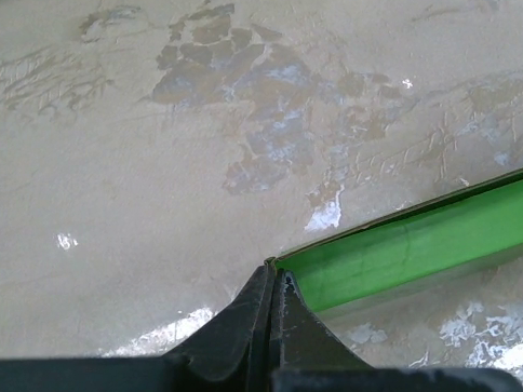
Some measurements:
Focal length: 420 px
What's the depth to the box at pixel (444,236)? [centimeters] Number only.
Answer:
15
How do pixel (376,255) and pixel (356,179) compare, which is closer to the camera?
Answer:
pixel (376,255)
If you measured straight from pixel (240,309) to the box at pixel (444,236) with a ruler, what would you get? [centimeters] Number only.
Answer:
9
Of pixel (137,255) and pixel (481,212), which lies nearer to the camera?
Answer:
pixel (481,212)
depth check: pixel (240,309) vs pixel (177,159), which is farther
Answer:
pixel (177,159)
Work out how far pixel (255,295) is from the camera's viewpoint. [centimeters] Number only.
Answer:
12
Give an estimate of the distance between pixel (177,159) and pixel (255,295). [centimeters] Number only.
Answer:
17
